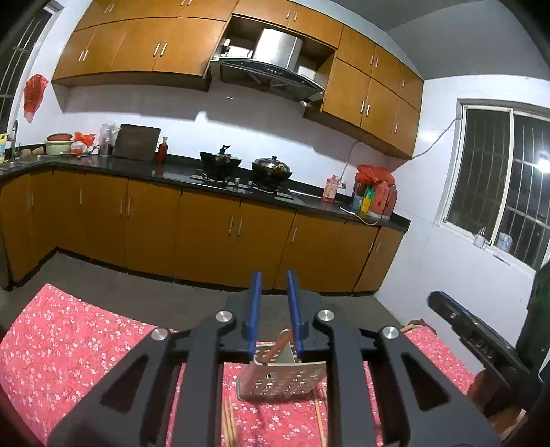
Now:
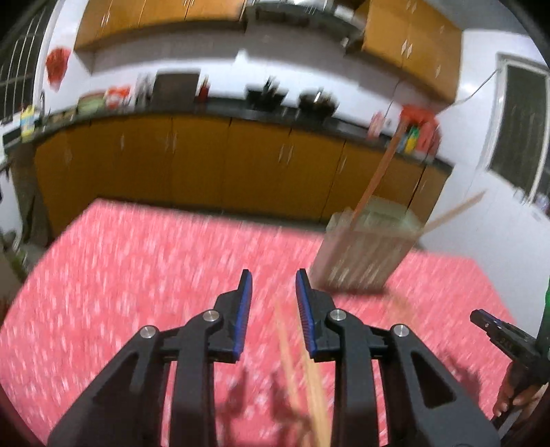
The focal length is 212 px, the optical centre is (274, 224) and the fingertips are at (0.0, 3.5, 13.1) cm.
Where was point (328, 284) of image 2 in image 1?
[251, 396]
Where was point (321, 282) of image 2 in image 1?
[244, 395]
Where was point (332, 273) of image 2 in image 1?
[252, 390]
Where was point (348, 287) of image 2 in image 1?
[272, 396]
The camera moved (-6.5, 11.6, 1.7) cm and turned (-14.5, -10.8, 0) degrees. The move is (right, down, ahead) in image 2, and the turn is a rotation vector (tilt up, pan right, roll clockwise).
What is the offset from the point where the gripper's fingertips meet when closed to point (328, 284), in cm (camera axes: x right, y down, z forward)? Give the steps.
In image 1: (251, 396)
Lens distortion: too large to triangulate
Estimated depth ≈ 31.5 cm
Right of the camera ≈ 8.5 cm
Down from the camera ≈ 9.4 cm
Offset = (right, down, depth) − fingertips = (8.5, 9.4, 31.5) − (0.0, 3.5, 13.1) = (8.5, 5.9, 18.4) cm
Is that point where the fingertips would close? no
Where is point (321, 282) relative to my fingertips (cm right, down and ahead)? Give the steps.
In image 1: (244, 395)
Lens distortion: too large to triangulate
Estimated depth ≈ 31.2 cm
Right of the camera ≈ 7.4 cm
Down from the camera ≈ 8.9 cm
Offset = (right, down, depth) − fingertips = (7.4, 8.9, 31.2) − (0.0, 3.5, 13.1) = (7.4, 5.4, 18.1) cm
Is that point where the fingertips would close? no
